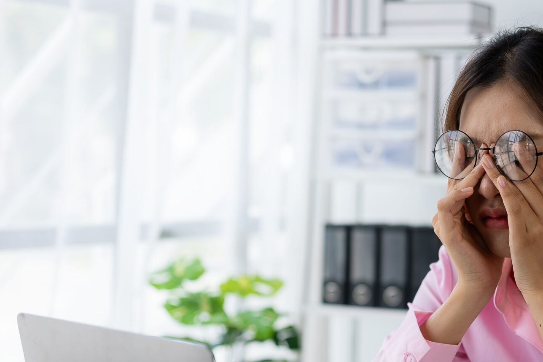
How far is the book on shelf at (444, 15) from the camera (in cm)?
267.2
